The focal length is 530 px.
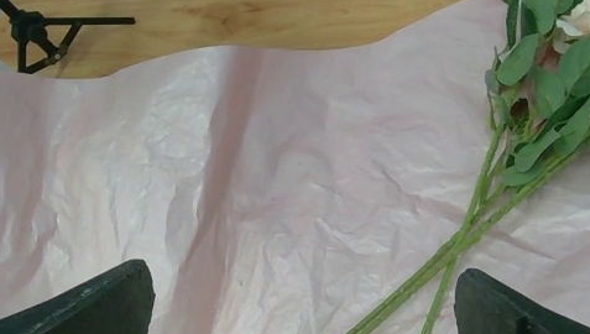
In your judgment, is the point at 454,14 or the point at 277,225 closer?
the point at 277,225

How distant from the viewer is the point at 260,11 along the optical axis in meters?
0.610

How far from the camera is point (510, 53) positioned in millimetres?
392

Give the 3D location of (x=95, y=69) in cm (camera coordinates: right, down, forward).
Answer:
(-24.0, -11.6, 66.5)

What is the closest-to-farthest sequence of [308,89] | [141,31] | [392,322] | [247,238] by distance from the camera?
[392,322], [247,238], [308,89], [141,31]

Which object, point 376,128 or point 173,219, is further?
point 376,128

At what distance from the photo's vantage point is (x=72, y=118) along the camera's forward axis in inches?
16.24

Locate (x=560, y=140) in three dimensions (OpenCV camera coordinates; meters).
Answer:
(0.178, -0.018, 0.347)

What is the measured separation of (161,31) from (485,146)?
41.9 centimetres

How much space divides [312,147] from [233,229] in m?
0.100

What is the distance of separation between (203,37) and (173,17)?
0.221 feet

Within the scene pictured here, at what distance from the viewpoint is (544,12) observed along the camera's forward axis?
396mm

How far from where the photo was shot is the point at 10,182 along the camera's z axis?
38.2 cm

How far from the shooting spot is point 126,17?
0.696 meters

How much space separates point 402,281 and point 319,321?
0.067 m

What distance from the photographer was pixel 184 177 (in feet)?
1.289

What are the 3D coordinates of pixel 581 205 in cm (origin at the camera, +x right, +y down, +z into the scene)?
(20.0, 2.7, 35.8)

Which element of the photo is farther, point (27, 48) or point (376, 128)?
point (27, 48)

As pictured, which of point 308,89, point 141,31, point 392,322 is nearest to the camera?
point 392,322

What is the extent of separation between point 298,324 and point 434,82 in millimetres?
238

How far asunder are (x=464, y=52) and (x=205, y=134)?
24.0cm

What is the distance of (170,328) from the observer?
0.380m

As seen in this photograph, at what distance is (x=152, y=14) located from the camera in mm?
683
